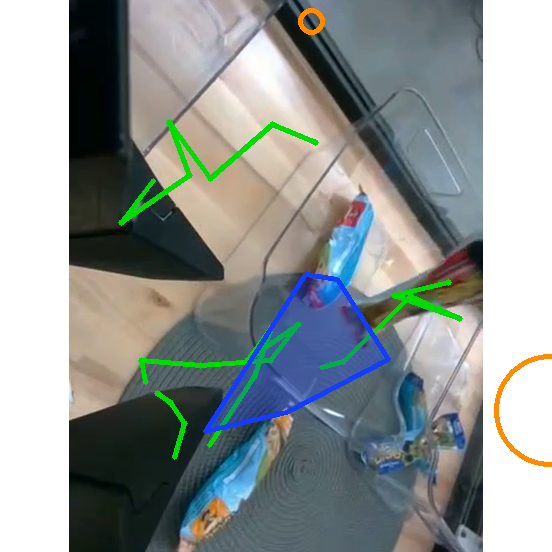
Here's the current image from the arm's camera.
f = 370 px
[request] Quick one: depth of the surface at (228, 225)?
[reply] 12.6 inches
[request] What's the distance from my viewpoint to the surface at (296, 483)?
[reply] 13.5 inches
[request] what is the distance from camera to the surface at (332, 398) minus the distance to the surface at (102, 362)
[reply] 4.7 inches
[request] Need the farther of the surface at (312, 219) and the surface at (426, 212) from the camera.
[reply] The surface at (426, 212)
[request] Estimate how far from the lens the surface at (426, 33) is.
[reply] 82.4 inches
